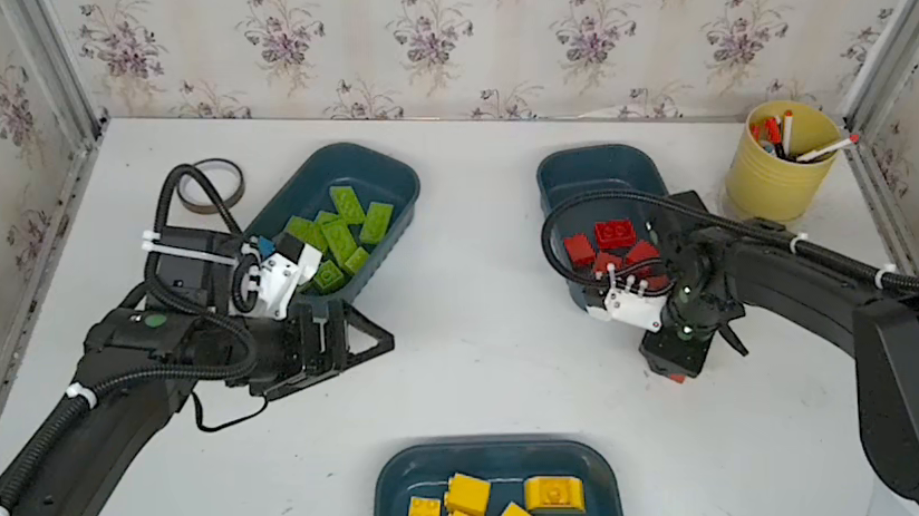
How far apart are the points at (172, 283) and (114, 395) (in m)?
0.140
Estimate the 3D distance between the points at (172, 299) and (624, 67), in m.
0.796
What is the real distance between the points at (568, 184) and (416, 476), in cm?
48.0
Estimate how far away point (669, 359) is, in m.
0.866
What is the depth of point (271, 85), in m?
1.223
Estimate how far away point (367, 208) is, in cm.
110.9
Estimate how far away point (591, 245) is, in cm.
107.9
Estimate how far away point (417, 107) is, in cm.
125.9
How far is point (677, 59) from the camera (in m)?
1.222
